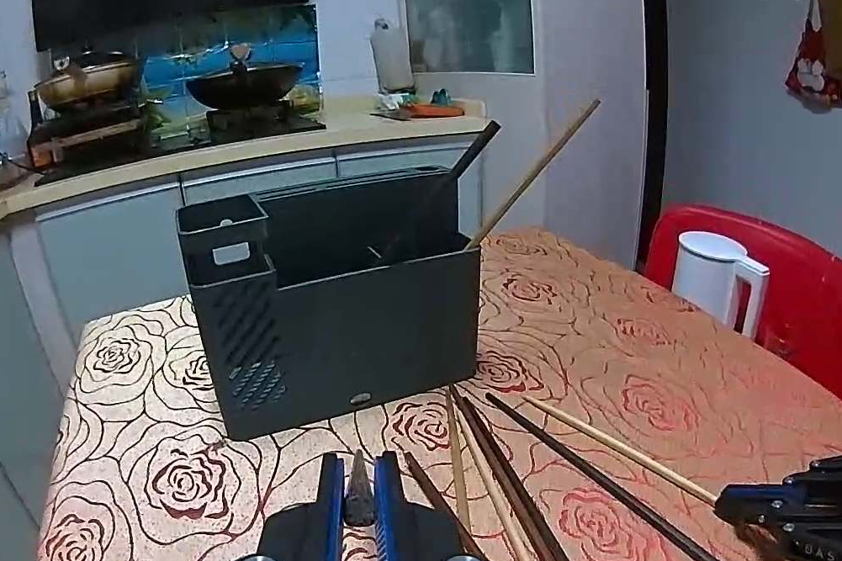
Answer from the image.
(1) Which side edge of the frame is the white kettle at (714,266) closest to: left or right?
(a) right (b) left
Solution: (a)
(2) In which direction, right or left, would the white kettle travel across the frame if it were taken away from the middle?
(a) left (b) right
Solution: (b)
